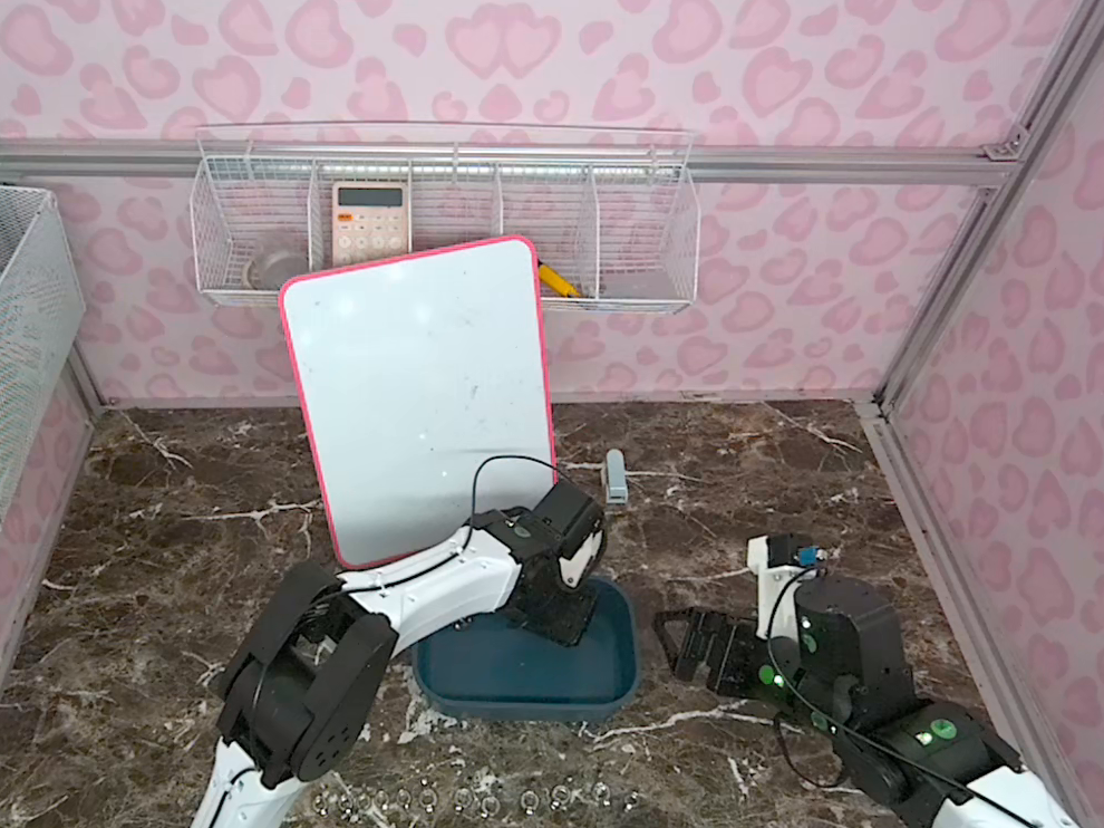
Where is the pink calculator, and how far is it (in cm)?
(369, 219), 96.1 cm
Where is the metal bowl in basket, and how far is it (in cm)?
(265, 271), 94.7 cm
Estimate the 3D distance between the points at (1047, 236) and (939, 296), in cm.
15.7
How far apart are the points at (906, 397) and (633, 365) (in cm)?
40.8
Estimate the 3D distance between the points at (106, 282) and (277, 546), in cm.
42.6
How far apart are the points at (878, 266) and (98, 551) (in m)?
1.084
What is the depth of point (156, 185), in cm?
100.7
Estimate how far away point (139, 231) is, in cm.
106.4
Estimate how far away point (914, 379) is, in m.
1.215
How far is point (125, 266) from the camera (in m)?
1.098
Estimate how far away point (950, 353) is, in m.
1.144
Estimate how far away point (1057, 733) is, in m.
0.956
